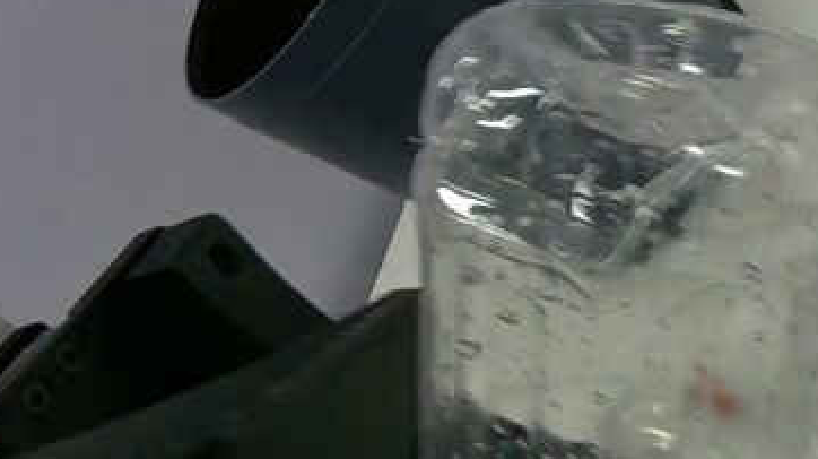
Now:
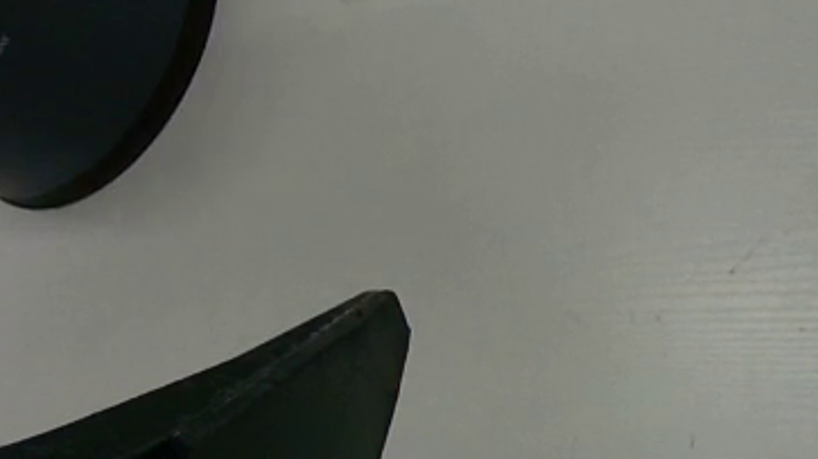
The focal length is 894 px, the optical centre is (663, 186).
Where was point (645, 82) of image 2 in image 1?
out of view
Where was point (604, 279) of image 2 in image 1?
out of view
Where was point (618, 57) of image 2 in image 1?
out of view
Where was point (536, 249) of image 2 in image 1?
out of view
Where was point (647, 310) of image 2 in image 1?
out of view
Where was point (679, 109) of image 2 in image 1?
out of view
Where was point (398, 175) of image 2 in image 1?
out of view
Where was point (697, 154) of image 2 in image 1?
out of view
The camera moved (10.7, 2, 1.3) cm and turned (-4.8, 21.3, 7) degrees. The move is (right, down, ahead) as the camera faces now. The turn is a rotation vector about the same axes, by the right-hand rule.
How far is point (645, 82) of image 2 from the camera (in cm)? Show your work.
In image 1: out of view, so can't triangulate
Depth ≈ 39.6 cm
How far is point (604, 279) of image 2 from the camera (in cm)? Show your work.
In image 1: out of view, so can't triangulate
Depth ≈ 37.9 cm
